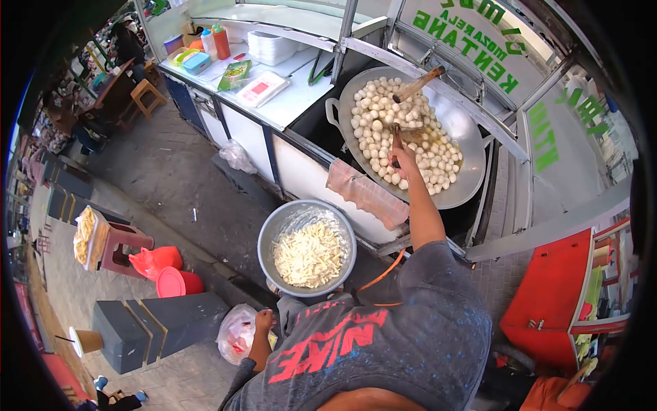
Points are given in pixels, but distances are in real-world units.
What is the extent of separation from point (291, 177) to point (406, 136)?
58.5 cm

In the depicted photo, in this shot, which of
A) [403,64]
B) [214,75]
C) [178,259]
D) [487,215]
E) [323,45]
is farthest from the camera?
[178,259]

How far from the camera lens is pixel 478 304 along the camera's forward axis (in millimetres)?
196

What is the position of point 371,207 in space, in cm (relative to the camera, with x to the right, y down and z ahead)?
(15.2, -0.2, 70.2)

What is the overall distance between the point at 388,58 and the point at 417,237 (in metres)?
0.559

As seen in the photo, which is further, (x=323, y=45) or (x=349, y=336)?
(x=323, y=45)

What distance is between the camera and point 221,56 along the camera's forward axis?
30.52 inches

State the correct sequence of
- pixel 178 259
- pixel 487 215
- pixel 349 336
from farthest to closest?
pixel 178 259 → pixel 487 215 → pixel 349 336

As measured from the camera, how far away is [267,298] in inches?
51.30

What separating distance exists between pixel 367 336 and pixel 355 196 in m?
0.503

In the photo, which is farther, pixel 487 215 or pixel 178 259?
pixel 178 259

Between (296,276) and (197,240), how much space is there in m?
1.080

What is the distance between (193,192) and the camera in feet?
5.254

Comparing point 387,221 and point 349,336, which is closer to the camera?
point 349,336

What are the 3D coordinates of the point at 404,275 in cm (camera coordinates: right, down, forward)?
(14.9, 12.9, 36.8)

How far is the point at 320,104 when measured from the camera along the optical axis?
767 mm

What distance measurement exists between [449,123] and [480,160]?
255mm

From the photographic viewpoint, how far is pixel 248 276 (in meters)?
1.399

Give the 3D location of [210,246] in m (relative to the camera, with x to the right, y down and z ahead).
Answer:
(-0.922, 0.305, 1.471)

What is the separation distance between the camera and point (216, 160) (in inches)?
41.61

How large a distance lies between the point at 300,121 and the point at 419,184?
0.482 meters

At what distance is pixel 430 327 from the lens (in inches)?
7.89

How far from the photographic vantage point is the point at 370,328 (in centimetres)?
27.7
